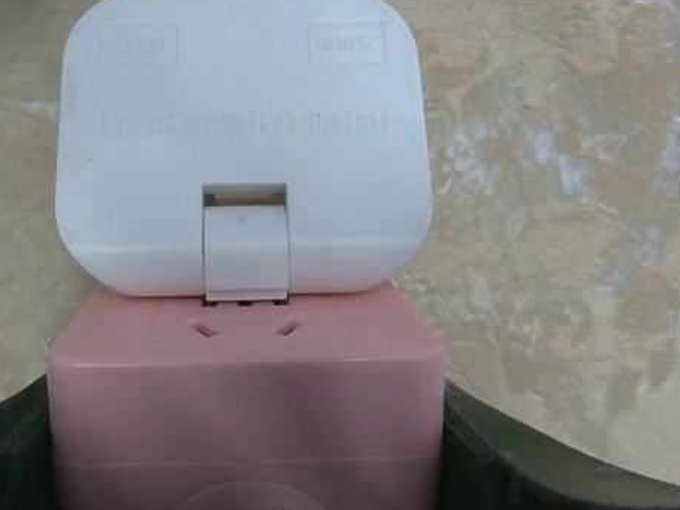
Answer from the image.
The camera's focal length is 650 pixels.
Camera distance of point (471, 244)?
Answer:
169 mm from the camera.
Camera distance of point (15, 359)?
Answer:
152 mm from the camera.
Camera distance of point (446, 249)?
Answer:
168 mm from the camera.
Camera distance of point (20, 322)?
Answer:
150 mm from the camera.
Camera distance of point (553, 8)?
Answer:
158 mm from the camera.
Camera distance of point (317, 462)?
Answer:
95 mm from the camera.
